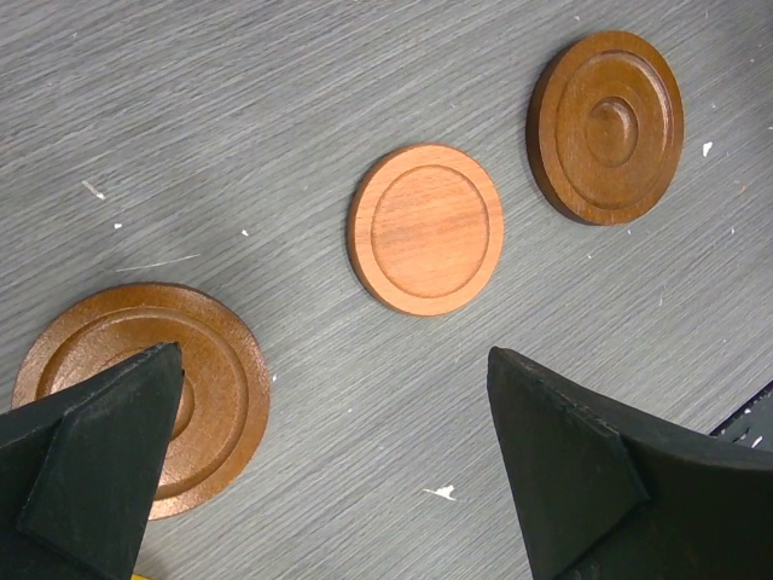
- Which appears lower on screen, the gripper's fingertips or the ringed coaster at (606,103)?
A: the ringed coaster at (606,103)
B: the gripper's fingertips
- B
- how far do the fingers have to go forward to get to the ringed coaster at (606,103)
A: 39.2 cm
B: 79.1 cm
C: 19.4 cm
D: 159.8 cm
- C
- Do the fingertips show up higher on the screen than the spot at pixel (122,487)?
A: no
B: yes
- B
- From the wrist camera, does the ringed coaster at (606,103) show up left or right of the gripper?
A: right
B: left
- A
